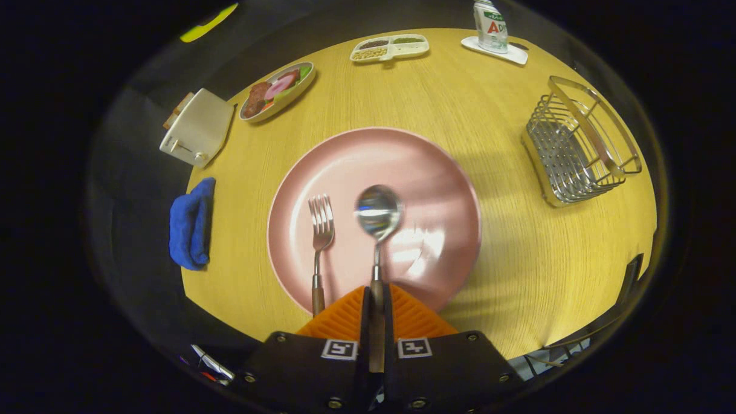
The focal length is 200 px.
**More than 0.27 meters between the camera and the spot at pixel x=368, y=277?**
no

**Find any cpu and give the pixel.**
no cpu visible

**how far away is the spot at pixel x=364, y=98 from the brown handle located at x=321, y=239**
about 0.224 meters

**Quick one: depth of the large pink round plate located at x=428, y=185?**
about 0.166 meters

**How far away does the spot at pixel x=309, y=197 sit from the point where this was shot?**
about 0.205 meters

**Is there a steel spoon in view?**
yes

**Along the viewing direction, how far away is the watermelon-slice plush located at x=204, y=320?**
not visible

